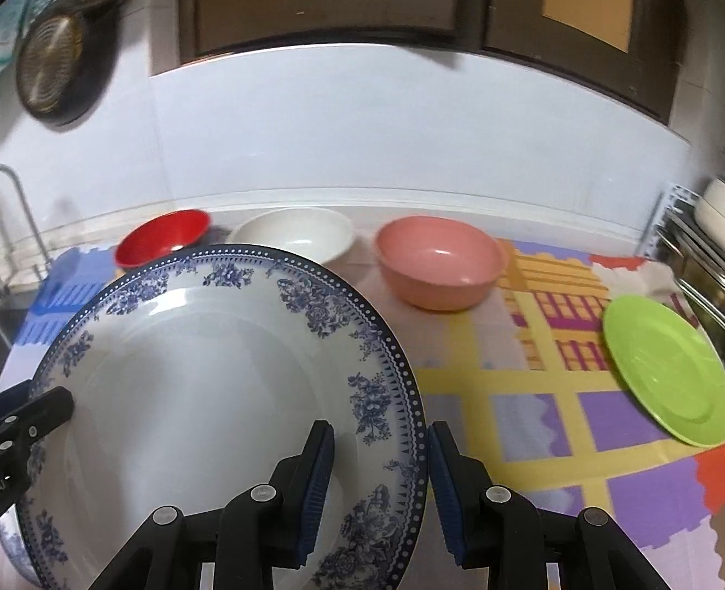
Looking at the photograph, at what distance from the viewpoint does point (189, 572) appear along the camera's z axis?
0.151 ft

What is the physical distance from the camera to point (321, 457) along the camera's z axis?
0.275 ft

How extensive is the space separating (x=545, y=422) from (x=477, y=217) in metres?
0.27

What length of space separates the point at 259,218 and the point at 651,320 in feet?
1.58

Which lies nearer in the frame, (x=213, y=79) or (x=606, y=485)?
(x=606, y=485)

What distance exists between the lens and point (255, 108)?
33.7cm

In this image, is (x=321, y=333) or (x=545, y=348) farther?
(x=545, y=348)

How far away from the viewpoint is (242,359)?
0.449ft

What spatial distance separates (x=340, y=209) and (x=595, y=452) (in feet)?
1.22

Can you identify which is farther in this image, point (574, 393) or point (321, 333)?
point (574, 393)

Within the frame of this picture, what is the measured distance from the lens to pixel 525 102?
316 mm

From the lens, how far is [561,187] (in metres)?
0.38

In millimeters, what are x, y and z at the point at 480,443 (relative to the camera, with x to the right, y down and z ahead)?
(82, 102, 209)

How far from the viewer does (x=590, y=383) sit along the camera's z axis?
24.7 cm

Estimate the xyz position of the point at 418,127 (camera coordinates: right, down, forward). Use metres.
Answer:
(0.061, -0.195, 0.352)

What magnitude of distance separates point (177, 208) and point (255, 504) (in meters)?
0.46

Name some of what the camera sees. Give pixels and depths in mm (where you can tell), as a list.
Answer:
- rack [713, 301]
- small plate [667, 371]: 250 mm
- mat [538, 411]: 228 mm

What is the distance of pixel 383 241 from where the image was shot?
13.05 inches
